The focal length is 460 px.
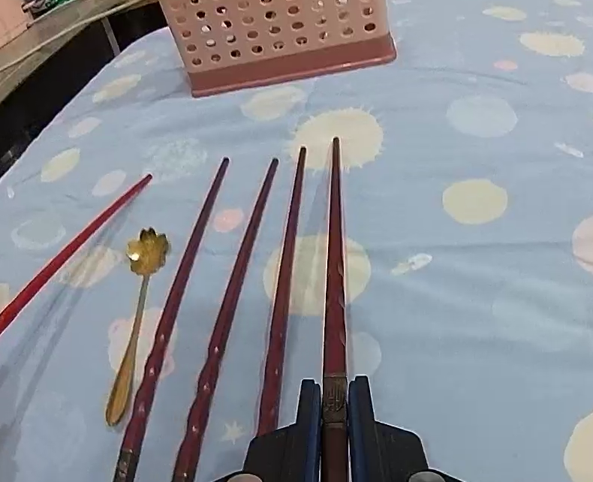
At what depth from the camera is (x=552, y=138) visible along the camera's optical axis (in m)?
0.26

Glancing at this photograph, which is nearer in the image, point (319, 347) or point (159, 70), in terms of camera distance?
point (319, 347)

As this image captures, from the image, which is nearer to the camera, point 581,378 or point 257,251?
point 581,378

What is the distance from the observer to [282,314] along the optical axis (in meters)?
0.21

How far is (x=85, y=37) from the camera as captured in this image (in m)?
0.68

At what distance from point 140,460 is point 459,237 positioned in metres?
0.18

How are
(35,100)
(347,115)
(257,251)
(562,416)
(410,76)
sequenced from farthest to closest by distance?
(35,100) → (410,76) → (347,115) → (257,251) → (562,416)

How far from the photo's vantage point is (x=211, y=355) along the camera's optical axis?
0.21 metres

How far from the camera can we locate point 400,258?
22.2 centimetres

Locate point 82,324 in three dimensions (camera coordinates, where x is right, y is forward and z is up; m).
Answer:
(-0.123, 0.243, -0.045)

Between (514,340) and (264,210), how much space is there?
6.10 inches

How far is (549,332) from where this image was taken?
173 mm

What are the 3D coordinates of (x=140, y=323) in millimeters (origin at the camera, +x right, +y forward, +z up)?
(-83, 233, -42)

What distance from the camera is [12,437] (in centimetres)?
20.1

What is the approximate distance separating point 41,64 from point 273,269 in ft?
1.66

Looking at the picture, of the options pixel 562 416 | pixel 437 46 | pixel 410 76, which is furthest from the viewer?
pixel 437 46

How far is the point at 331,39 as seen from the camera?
358mm

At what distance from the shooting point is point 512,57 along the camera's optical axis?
0.34 metres

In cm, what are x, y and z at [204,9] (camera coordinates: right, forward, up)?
(-7.8, 34.5, 19.1)

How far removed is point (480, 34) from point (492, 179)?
21.7 centimetres

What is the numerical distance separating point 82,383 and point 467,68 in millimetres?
343

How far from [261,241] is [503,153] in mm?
151

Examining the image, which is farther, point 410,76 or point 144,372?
point 410,76
